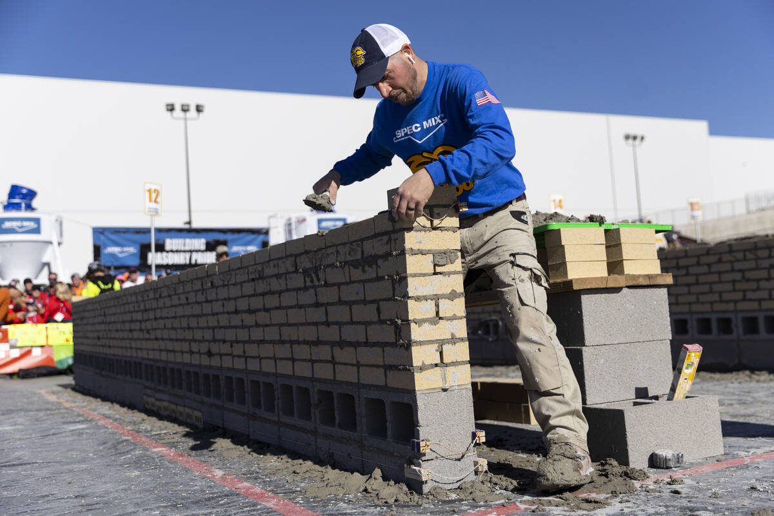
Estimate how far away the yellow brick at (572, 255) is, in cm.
444.9
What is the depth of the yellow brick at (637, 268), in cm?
465.2
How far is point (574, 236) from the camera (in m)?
4.457
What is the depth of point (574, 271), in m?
4.422
